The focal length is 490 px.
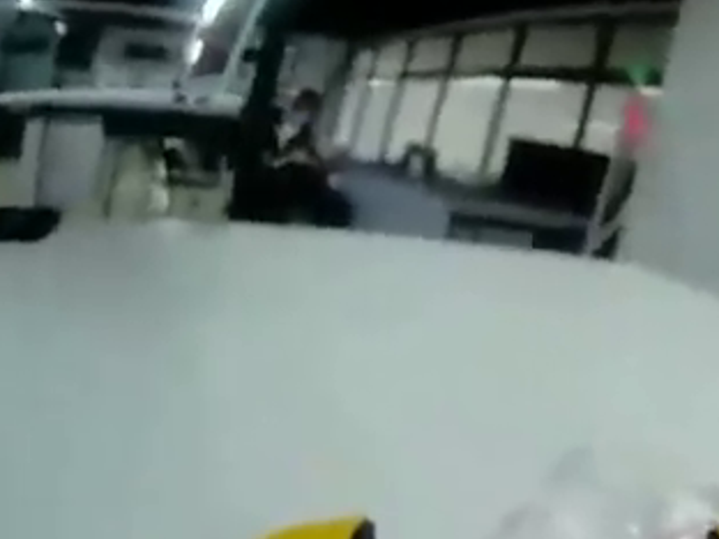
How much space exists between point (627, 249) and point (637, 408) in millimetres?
2493

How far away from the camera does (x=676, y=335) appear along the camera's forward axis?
436 millimetres

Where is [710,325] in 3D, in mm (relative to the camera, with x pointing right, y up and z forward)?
(444, -70, 505)

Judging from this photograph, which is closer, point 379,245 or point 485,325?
point 485,325

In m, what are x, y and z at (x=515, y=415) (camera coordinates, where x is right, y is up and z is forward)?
(0.078, -0.076, 0.236)

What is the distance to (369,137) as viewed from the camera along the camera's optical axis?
210.88 inches

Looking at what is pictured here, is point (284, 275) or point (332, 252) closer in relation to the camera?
point (284, 275)

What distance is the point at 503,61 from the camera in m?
3.964

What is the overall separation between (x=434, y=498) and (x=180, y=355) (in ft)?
0.500

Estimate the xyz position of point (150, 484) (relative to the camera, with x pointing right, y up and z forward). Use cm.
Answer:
(-8.0, -7.1, 15.1)

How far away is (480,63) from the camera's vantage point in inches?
165.68

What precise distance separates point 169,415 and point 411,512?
10.9 cm

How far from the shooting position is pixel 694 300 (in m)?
0.670

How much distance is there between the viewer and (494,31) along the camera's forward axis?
13.392 feet

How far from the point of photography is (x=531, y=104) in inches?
144.77

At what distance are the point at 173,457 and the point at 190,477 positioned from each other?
1.4 centimetres

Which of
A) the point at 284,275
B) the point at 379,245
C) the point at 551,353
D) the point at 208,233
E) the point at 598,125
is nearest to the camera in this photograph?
the point at 551,353

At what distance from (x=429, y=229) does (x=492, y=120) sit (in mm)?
2380

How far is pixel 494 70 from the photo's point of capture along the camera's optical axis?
405.1 cm

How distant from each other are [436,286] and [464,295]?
3.1 centimetres

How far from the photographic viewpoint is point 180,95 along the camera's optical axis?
1.488 ft

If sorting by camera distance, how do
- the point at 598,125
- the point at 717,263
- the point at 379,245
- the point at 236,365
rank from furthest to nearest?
1. the point at 598,125
2. the point at 717,263
3. the point at 379,245
4. the point at 236,365
